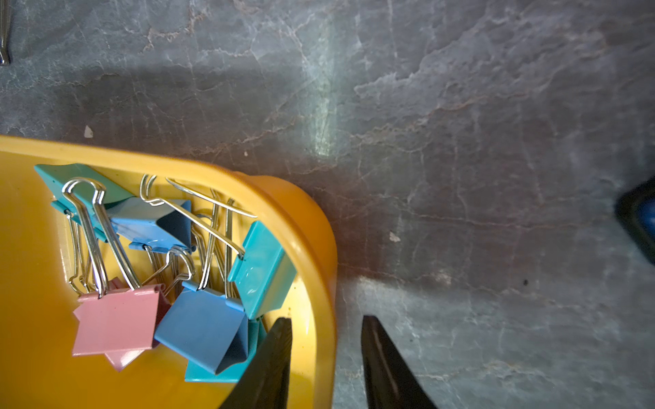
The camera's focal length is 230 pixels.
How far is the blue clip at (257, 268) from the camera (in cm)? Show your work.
Actual size ≈ 3.9 cm
Endpoints: (243, 241), (279, 307)
Size in pixels = sqrt((279 - 243)^2 + (307 - 241)^2) = 75 px
Depth = focal length * actual size / size in pixels = 230 * 3.9 / 75 = 12.0 cm
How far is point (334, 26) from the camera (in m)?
0.113
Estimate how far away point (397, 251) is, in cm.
12.4
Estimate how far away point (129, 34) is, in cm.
14.3
